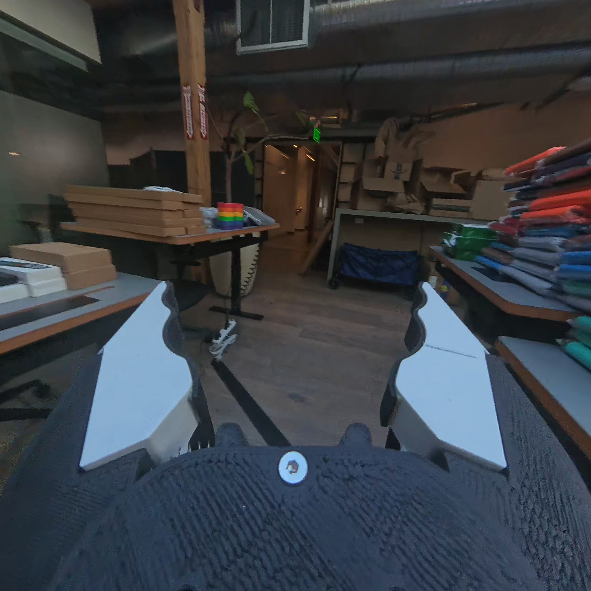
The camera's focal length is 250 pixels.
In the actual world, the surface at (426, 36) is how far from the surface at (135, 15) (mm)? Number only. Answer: 3030
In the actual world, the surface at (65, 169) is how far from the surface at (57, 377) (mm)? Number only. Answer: 2427
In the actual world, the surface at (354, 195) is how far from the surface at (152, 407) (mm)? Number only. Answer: 4077
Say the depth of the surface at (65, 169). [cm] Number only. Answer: 266.8
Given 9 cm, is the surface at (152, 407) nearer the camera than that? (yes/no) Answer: Yes
